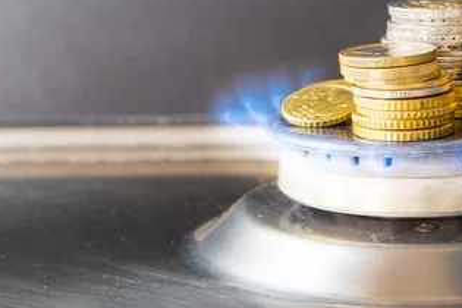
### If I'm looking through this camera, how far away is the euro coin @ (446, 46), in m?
0.462

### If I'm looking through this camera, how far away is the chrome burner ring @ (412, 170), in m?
0.430

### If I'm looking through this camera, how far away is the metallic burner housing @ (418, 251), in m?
0.421

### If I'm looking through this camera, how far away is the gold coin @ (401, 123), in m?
0.432

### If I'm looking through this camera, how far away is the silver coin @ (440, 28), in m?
0.461

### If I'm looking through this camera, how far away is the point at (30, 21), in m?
0.613

